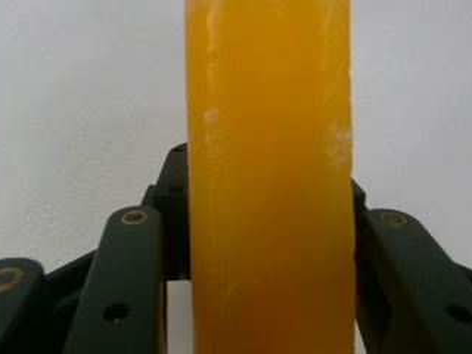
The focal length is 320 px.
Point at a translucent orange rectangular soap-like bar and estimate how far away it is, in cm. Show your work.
Location: (270, 139)
Edge pixels: (190, 178), (349, 175)
Span in pixels = sqrt((349 - 190)^2 + (178 - 175)^2) = 159 px
True span ≈ 3.6 cm
Distance from the camera = focal length * true span / span in pixels = 320 * 3.6 / 159 = 7.2 cm
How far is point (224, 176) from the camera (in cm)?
7.1
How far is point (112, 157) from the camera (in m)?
0.154
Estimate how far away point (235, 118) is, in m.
0.070
